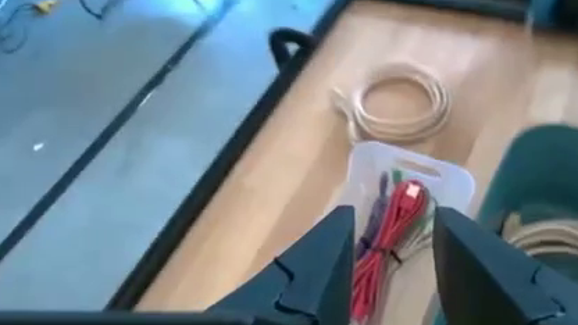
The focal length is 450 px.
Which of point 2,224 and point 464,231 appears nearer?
point 464,231

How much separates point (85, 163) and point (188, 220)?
1514 mm

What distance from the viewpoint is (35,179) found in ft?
6.342

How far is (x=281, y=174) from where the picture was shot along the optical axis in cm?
59.3

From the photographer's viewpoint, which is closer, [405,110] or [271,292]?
[271,292]

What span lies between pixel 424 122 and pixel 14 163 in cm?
195.2

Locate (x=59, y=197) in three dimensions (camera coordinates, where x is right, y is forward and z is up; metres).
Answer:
(-0.865, 1.843, -0.133)

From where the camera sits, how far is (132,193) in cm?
177.4

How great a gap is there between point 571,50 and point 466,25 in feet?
0.530

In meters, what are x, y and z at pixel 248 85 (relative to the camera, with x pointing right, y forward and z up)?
(-0.173, 2.006, 0.339)

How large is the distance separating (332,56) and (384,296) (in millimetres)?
396

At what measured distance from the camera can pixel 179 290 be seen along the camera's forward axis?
1.736ft

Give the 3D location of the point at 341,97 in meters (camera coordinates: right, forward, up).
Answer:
(0.076, 0.640, 0.093)

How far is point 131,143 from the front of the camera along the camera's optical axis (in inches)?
76.51

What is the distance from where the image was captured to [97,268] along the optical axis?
1.607 metres

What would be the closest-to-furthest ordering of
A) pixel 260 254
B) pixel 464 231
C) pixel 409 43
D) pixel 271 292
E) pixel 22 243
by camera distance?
pixel 271 292 → pixel 464 231 → pixel 260 254 → pixel 409 43 → pixel 22 243

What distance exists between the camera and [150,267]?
0.543 metres

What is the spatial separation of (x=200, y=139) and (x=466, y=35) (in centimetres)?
135.8

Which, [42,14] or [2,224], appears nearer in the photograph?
[2,224]

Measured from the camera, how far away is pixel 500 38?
0.645m

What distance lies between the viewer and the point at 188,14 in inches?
96.73

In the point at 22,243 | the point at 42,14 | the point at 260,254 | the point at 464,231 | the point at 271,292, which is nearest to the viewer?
the point at 271,292

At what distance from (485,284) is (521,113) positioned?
0.564 m
